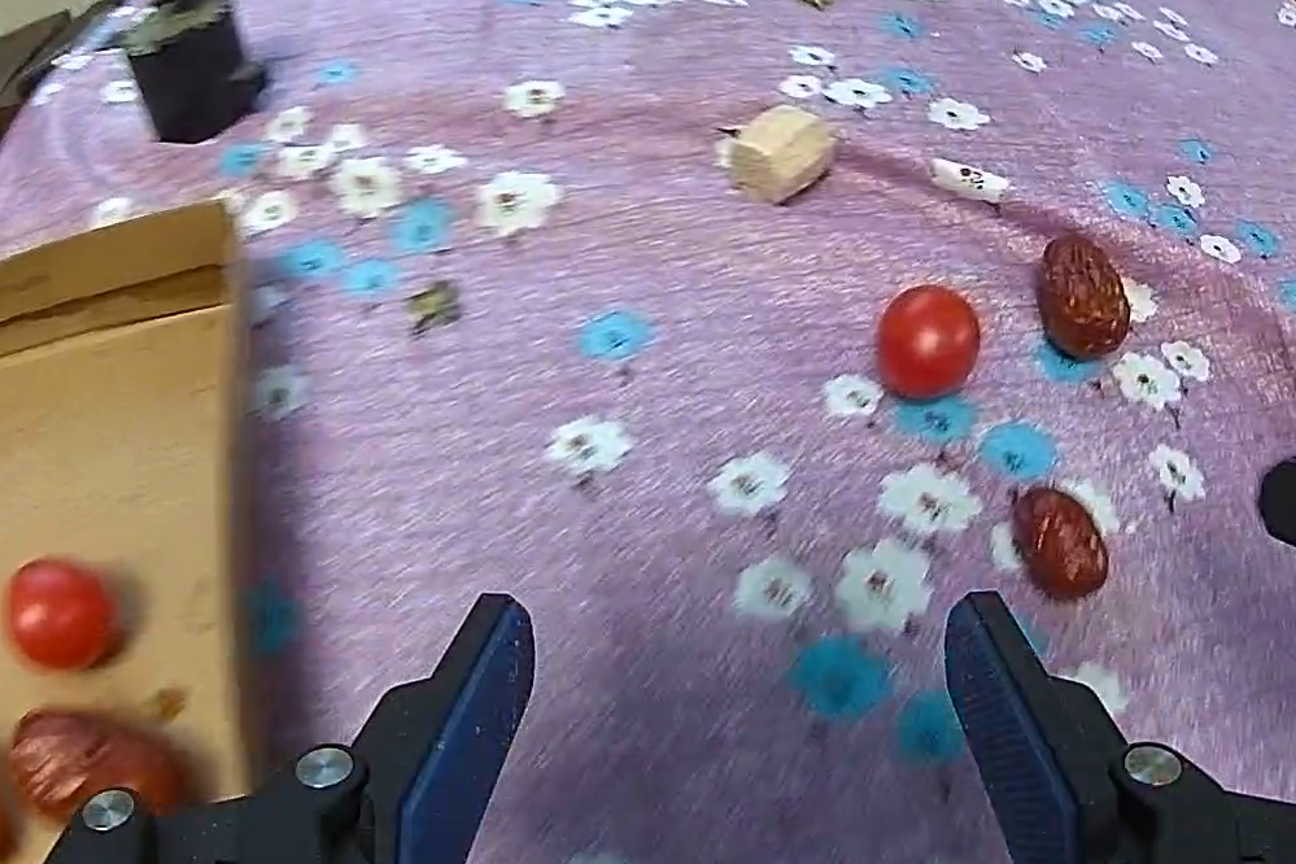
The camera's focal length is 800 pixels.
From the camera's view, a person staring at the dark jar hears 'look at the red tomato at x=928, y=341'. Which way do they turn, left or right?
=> Right.
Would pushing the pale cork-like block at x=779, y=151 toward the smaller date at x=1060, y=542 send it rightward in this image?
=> Yes.
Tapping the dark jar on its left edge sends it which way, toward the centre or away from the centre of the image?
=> Toward the centre.
